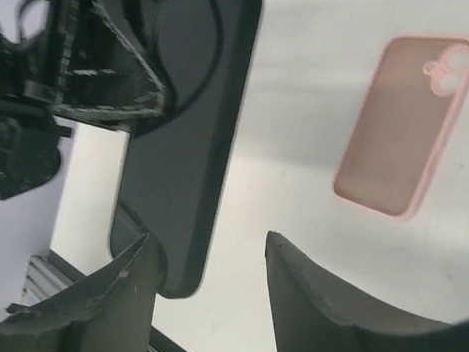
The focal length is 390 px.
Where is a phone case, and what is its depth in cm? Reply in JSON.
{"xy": [419, 84], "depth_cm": 31.9}
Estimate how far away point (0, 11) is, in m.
0.71
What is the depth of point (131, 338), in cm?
10.1
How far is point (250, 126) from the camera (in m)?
0.45
